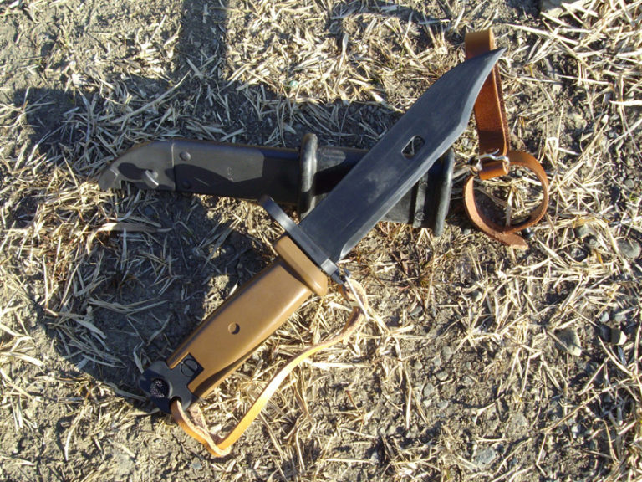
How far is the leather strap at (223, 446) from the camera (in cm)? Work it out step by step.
Edges: (181, 429), (367, 298)
Real span ≈ 12.2 cm
Span in pixels = √((367 − 181)² + (429 − 298)²) = 228 px
Focal length ≈ 670 px
Distance from the camera = focal length × real span / span in pixels = 670 × 12.2 / 228 = 35.9 cm
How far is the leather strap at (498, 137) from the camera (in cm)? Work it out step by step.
Edges: (490, 29), (490, 238)
Real span ≈ 12.0 cm
Span in pixels = 238 − 29 = 209 px
Distance from the camera = focal length × real span / span in pixels = 670 × 12.0 / 209 = 38.5 cm
